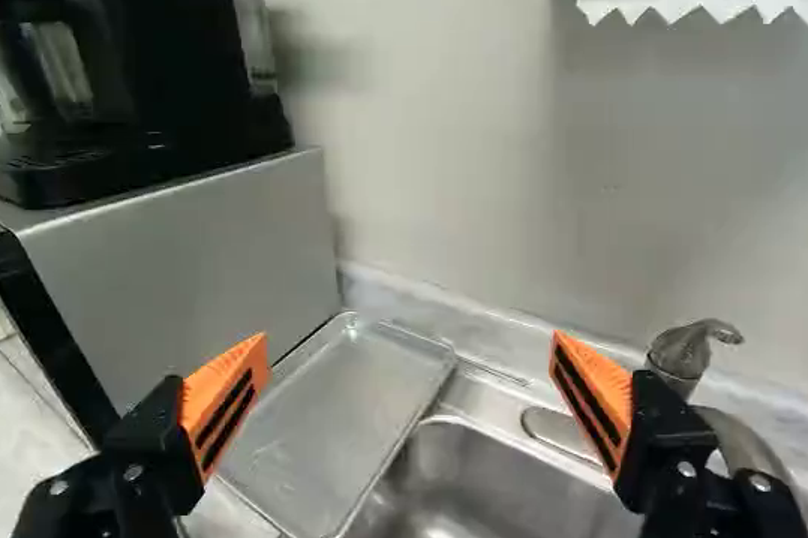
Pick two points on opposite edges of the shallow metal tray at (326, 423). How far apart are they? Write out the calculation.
Real size: about 31.9 cm
Edge pixels: (264, 516), (393, 325)
Size in pixels = sqrt((393 - 264)^2 + (516 - 325)^2) = 230 px
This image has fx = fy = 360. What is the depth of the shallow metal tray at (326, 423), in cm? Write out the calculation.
Depth = focal length * real size / size in pixels = 360 * 31.9 / 230 = 49.9 cm
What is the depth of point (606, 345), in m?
0.489
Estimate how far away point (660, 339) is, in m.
0.365
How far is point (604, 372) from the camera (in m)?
0.142
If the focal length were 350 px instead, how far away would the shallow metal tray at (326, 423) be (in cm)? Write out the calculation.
Depth = focal length * real size / size in pixels = 350 * 31.9 / 230 = 48.5 cm
